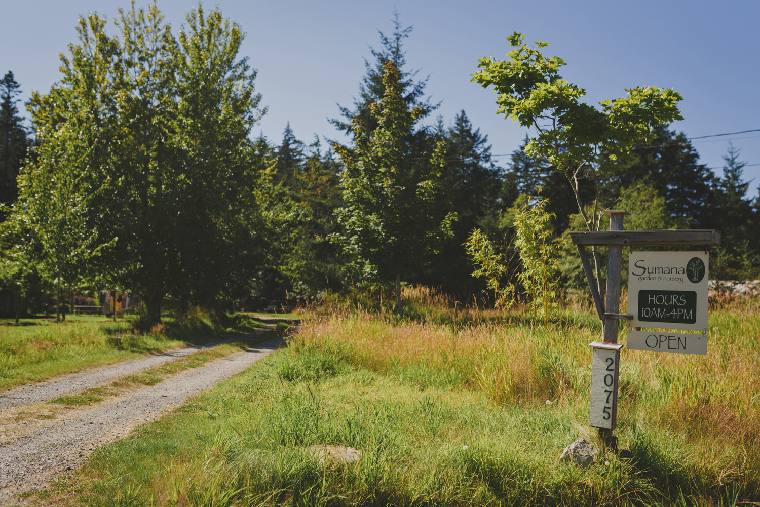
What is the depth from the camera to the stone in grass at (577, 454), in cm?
362.5
